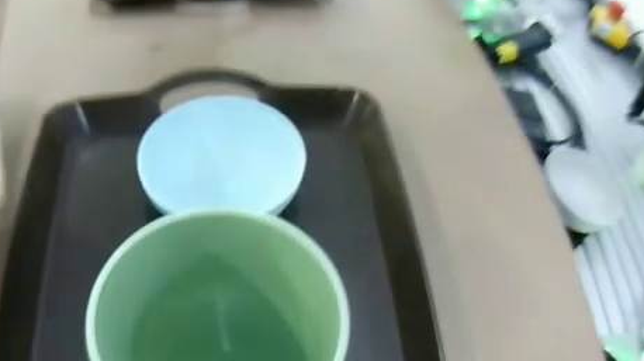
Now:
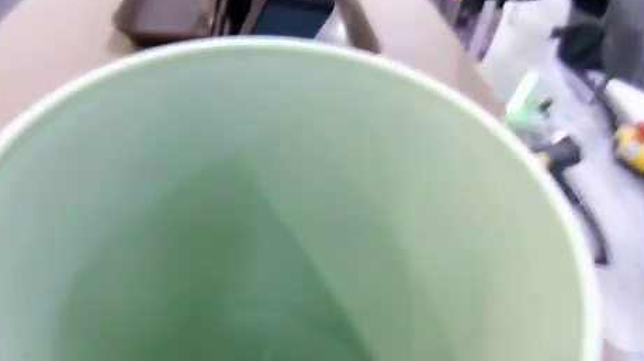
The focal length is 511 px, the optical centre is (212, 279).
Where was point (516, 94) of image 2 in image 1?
out of view
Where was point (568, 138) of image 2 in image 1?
[538, 24]
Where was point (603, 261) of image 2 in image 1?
[579, 139]
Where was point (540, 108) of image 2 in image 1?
out of view
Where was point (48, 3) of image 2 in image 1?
out of view
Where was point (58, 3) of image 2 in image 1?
out of view
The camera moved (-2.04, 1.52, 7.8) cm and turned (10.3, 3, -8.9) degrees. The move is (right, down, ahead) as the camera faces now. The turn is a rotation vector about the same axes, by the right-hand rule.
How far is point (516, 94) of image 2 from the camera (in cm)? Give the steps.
In image 1: out of view, so can't triangulate
Depth by eye ≈ 73.1 cm
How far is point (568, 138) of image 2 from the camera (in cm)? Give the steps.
In image 1: (538, 24)
Lens distortion: too large to triangulate
Depth by eye ≈ 67.2 cm
